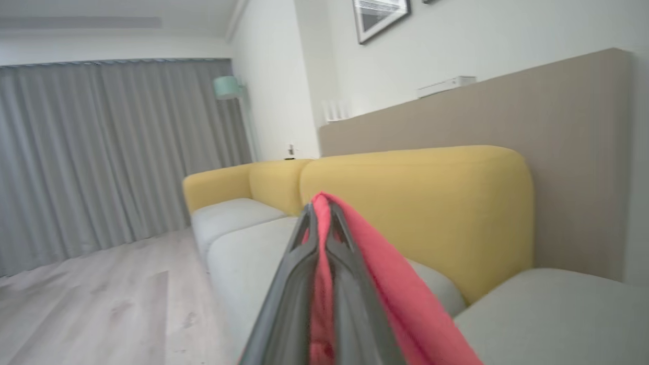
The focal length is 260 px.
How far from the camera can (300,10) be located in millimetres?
1856

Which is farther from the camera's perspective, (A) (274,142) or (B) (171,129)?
(B) (171,129)

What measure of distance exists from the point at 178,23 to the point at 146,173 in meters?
1.76

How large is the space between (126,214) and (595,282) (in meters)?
3.71

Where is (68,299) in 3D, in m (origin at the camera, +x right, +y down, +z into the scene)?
(-1.770, 0.812, 1.624)

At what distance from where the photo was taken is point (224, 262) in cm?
106.2

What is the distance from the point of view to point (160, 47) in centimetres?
291.6

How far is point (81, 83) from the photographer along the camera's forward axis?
2.60 metres

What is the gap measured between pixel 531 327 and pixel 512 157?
0.50m

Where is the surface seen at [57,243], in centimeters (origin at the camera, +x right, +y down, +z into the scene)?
(-283.0, 64.5, 252.1)

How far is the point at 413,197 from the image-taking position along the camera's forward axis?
84.3 cm

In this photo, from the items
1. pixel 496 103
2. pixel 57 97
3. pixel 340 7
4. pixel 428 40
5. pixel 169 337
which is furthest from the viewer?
pixel 57 97

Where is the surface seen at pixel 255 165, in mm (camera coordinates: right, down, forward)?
(-688, -167, 2565)

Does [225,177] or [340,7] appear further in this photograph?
[225,177]

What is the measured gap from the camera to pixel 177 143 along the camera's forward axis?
3.10 m

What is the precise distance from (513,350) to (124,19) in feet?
12.68

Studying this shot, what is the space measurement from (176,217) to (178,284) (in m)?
1.72

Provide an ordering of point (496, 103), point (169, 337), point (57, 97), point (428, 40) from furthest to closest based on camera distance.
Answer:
point (57, 97) → point (428, 40) → point (169, 337) → point (496, 103)

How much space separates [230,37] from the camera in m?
3.19

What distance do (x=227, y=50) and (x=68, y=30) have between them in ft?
5.27

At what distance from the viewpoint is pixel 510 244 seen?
28.80 inches

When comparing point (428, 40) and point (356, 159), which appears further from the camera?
point (428, 40)

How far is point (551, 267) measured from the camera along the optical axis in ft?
2.60
